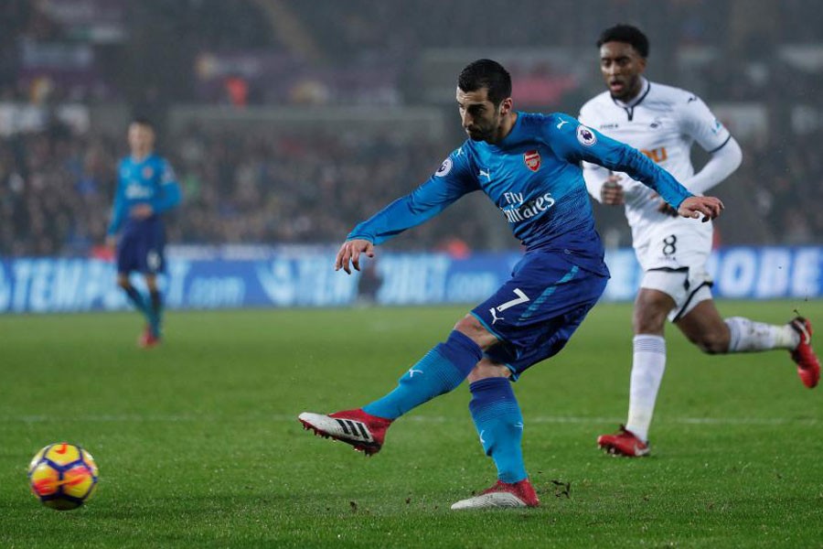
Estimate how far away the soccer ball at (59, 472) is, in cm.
992.2
